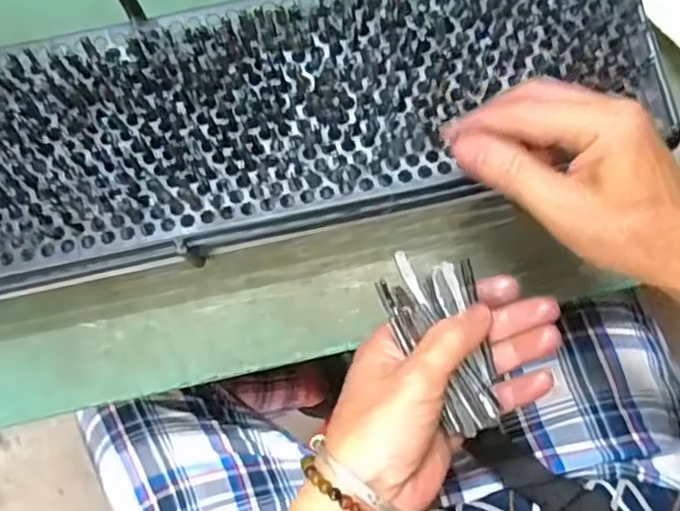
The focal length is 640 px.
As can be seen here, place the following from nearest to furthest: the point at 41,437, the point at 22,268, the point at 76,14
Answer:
the point at 22,268
the point at 76,14
the point at 41,437

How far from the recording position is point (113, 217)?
14.72 inches

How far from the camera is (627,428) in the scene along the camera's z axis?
43.4cm

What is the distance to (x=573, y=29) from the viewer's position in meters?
0.38

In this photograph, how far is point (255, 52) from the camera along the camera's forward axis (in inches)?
15.11

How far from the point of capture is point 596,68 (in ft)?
1.24

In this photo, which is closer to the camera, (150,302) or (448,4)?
(448,4)

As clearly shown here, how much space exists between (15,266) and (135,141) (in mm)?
100

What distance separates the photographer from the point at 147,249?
0.38m

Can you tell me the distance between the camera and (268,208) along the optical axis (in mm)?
376

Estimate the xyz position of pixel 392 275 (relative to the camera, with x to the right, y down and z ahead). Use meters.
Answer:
(0.036, 0.014, 0.435)

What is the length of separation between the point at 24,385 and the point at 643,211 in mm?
391

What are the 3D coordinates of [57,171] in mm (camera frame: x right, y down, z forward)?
(-166, -49, 380)

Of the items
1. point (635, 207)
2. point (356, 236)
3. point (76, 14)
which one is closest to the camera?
point (635, 207)

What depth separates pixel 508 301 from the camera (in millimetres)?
332

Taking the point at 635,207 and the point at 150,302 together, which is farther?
the point at 150,302

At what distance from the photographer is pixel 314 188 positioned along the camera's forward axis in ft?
1.23

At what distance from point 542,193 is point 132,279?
0.905 feet

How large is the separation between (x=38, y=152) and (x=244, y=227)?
12.9cm

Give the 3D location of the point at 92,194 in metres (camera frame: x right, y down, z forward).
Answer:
(-0.145, -0.036, 0.376)

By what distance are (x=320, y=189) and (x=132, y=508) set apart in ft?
0.98

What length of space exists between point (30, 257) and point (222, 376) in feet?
0.45

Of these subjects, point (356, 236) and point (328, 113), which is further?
point (356, 236)
